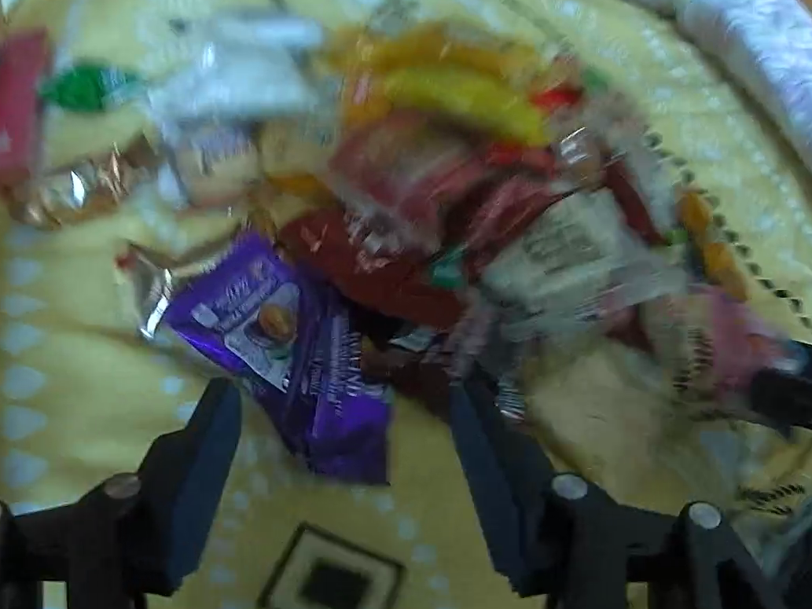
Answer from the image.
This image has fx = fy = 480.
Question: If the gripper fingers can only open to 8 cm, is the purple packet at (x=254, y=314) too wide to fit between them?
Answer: No.

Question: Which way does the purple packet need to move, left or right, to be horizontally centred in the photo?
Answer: Right.

